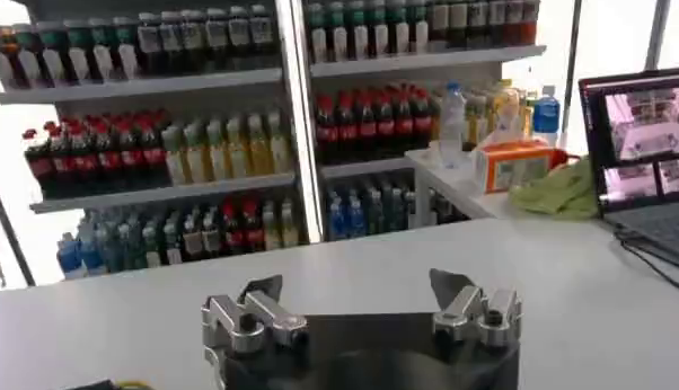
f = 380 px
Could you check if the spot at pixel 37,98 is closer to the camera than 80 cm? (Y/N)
N

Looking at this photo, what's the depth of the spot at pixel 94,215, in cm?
Estimated at 152.3 cm.

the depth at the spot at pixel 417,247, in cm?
About 60.6 cm from the camera.

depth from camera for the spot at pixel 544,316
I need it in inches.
I'd estimate 16.6 in.

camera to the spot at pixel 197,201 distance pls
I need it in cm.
Roughly 155.4 cm.

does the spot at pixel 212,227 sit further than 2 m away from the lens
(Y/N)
N

